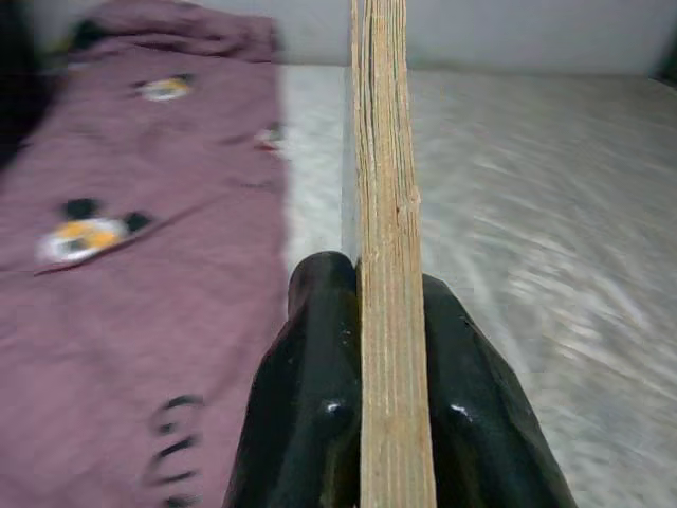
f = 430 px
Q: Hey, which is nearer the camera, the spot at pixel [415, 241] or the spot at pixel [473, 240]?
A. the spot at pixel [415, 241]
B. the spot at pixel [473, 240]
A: A
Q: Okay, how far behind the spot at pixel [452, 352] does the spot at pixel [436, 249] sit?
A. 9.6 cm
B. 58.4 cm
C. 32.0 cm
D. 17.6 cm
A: B
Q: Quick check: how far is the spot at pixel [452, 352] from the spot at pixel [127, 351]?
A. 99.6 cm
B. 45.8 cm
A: B
